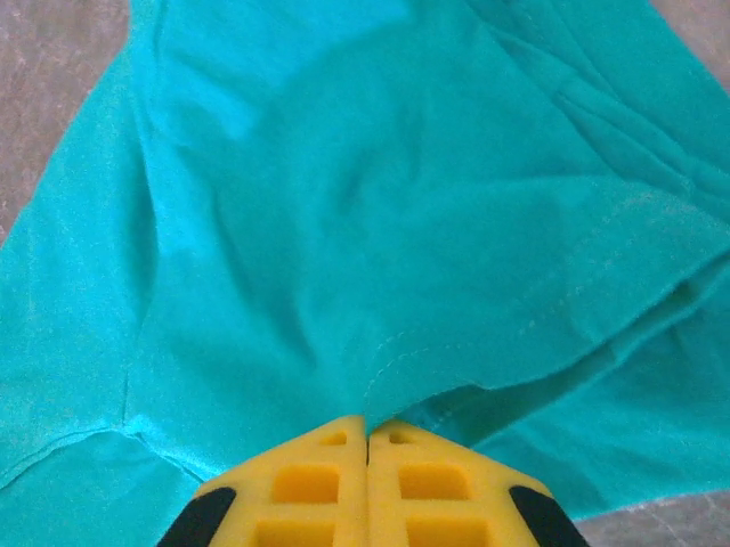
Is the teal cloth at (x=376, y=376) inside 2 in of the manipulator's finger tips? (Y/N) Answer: Y
